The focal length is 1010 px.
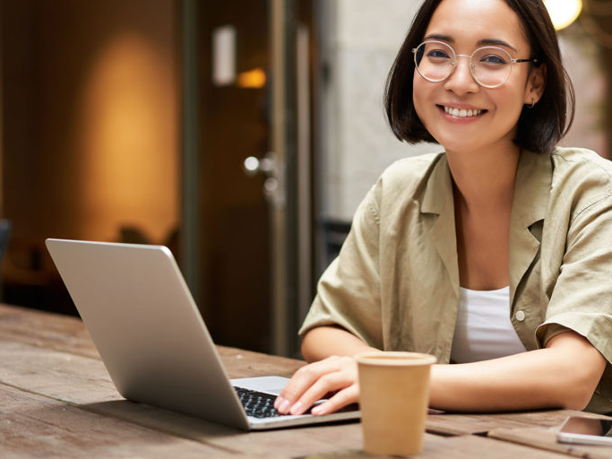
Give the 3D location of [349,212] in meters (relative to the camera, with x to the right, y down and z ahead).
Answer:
(0.19, -0.07, 4.34)

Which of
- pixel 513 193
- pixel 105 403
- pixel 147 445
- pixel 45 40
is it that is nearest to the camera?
pixel 147 445

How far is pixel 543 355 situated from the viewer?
1271 mm

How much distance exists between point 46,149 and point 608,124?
548cm

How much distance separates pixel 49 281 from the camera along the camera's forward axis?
7924mm

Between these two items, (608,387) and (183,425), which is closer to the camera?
(183,425)

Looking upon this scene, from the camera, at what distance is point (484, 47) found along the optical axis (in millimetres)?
1497

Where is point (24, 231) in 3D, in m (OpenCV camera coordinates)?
(-2.42, 0.02, 8.84)

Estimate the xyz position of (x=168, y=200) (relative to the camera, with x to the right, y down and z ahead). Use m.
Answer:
(-0.96, -0.20, 7.10)

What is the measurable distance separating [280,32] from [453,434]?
140 inches

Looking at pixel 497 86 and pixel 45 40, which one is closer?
pixel 497 86

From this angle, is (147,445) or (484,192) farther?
(484,192)

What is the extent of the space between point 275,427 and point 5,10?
8.38 metres

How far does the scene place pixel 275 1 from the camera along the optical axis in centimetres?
444

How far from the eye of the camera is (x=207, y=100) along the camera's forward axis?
5.02 metres

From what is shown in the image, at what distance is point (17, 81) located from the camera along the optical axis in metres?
8.95

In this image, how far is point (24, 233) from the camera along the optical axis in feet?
29.0

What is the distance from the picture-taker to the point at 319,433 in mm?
1075

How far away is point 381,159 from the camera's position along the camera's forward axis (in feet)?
14.2

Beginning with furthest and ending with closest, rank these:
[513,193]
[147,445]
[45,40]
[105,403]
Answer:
[45,40] > [513,193] > [105,403] > [147,445]

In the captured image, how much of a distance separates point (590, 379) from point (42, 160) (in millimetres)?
8046

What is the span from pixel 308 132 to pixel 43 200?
4.98m

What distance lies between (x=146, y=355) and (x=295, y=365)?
45cm
